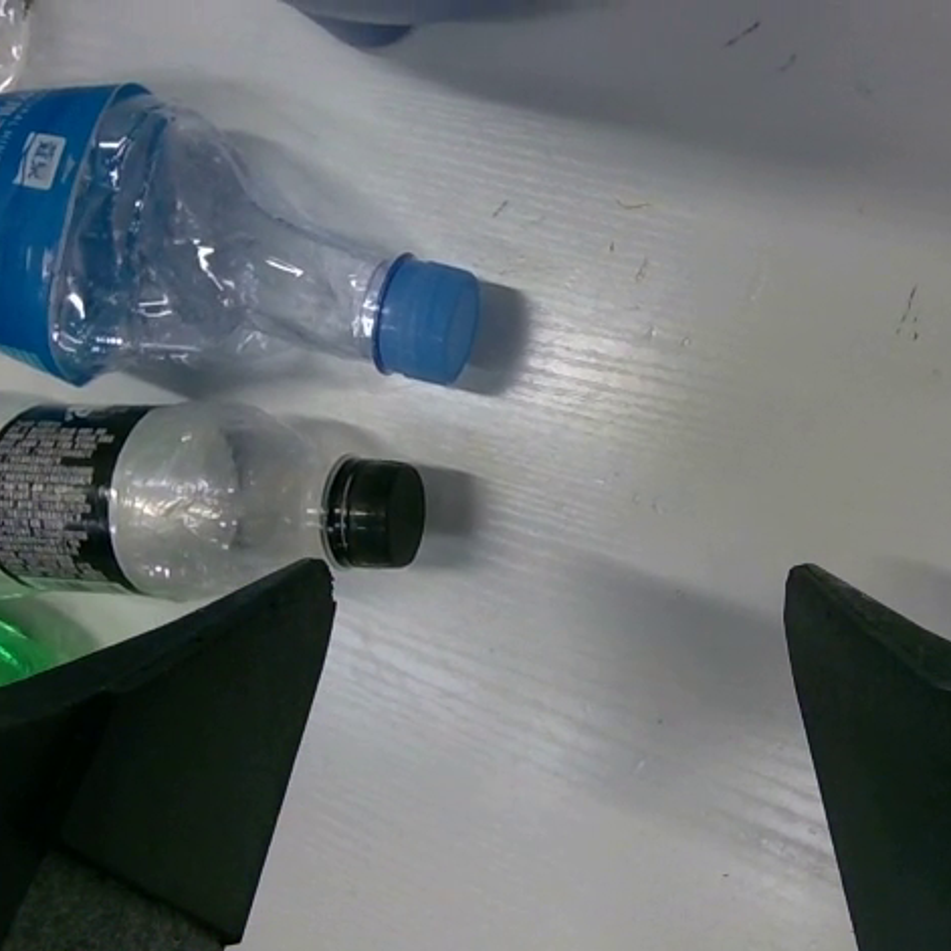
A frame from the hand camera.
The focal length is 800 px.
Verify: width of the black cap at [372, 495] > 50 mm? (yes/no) No
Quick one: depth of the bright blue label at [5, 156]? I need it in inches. Roughly 8.5 in
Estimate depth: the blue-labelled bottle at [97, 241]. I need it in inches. Roughly 8.3 in
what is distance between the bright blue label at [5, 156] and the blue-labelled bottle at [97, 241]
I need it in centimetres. Roughly 3.8 cm
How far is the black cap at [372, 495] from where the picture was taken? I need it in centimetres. Roughly 20.8 cm
